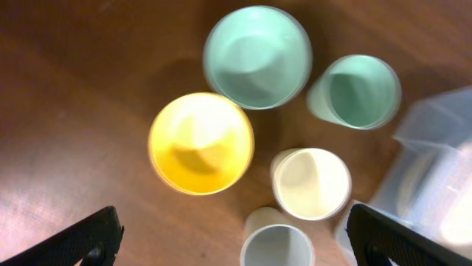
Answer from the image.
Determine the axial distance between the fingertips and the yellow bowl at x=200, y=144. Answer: That'd be 21.8cm.
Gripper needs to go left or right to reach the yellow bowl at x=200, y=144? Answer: My answer: left.
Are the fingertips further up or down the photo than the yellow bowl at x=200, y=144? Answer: In the photo, the fingertips appear further down.
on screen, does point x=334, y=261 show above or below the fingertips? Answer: Point x=334, y=261 appears below the fingertips in the camera image.
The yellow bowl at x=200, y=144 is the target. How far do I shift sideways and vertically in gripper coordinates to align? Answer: Go 4.9cm left and 8.6cm down.
